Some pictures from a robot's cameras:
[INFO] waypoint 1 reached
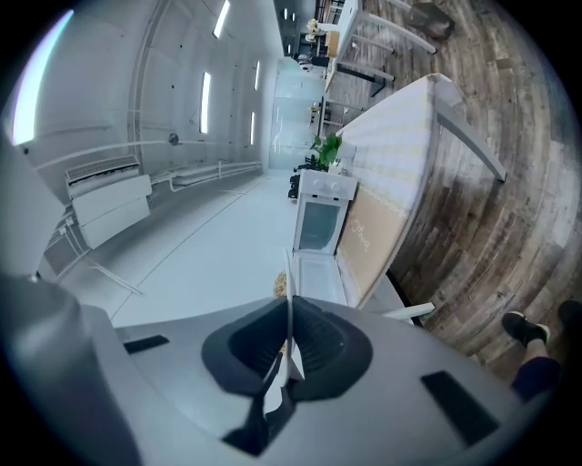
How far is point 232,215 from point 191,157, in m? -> 2.25 metres
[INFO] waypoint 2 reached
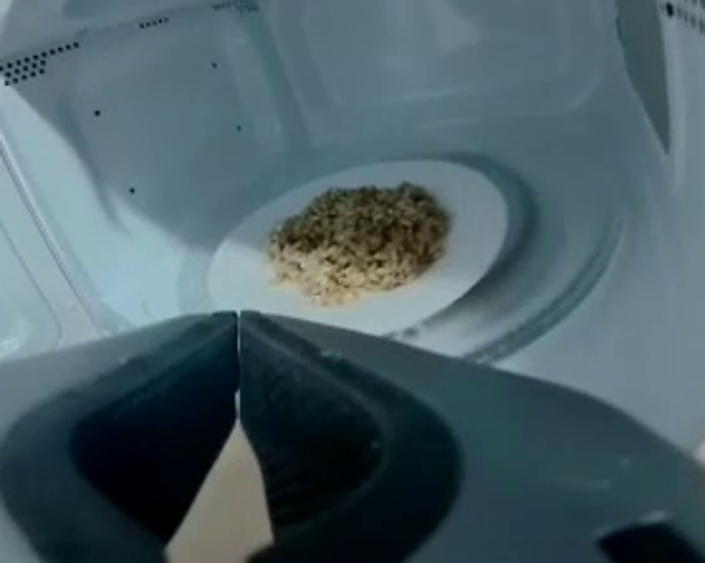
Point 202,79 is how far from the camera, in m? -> 0.26 metres
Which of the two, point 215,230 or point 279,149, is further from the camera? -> Point 279,149
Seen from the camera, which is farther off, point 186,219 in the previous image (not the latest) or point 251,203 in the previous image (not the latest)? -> Point 251,203 in the previous image (not the latest)
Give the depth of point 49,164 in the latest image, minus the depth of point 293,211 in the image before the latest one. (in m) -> -2.01 metres
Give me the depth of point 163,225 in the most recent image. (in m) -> 0.25 metres
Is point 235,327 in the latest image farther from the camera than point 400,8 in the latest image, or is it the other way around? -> Point 400,8 in the latest image
